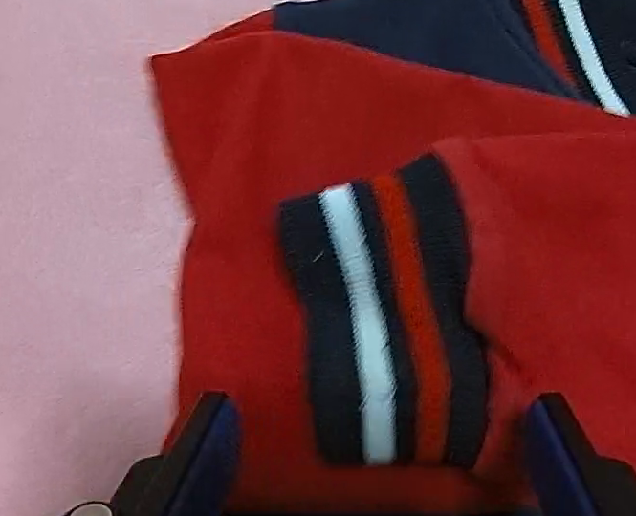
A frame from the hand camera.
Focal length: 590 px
How far does the camera sit from pixel <575, 423> in metres?
Answer: ~0.092 m
does the camera sit more than 0.2 m from pixel <559, 443>
Write 1 for yes and 0 for no.
Answer: 0
Compute the depth of pixel <585, 192> in camera coordinates. Give it in metres.
Answer: ~0.123 m
what is distance of pixel <441, 395> to the camera
Give it in metres.
Answer: ~0.113 m
If I drew a straight line from pixel <559, 443> to pixel <585, 192>, how long would it be in metres?
Answer: ~0.061 m
